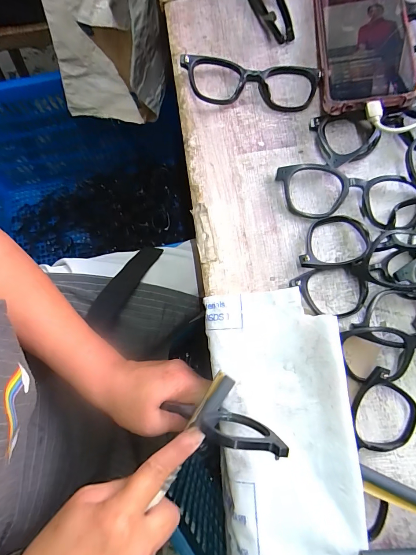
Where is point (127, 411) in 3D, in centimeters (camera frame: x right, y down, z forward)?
(-6.7, 11.3, 26.9)

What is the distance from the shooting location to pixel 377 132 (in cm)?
28.9

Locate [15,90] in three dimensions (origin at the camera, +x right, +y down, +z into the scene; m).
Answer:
(-0.433, -0.420, 0.744)

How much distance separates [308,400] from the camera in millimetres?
253

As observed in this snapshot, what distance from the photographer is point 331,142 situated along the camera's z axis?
0.308m

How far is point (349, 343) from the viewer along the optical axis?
0.885 feet

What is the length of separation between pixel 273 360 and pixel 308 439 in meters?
0.065

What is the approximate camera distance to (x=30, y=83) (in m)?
0.731

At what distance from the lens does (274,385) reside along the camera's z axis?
0.262 meters

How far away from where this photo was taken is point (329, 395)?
244mm

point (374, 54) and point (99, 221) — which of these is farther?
point (99, 221)

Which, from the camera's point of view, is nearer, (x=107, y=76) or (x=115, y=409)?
(x=115, y=409)

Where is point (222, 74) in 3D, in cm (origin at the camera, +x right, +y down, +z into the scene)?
(1.5, -20.3, 32.9)

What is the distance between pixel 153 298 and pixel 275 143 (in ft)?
0.833

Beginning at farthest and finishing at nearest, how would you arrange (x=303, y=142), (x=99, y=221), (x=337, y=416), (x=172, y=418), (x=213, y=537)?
(x=99, y=221), (x=213, y=537), (x=303, y=142), (x=172, y=418), (x=337, y=416)

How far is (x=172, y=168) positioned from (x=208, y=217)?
0.796m

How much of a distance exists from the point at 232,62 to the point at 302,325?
26.3cm

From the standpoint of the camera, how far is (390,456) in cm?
25.3

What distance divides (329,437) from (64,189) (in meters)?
1.121

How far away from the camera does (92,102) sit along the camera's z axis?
0.756 metres

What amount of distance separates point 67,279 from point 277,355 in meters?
0.289

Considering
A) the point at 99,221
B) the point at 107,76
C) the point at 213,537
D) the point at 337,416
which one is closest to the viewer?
the point at 337,416
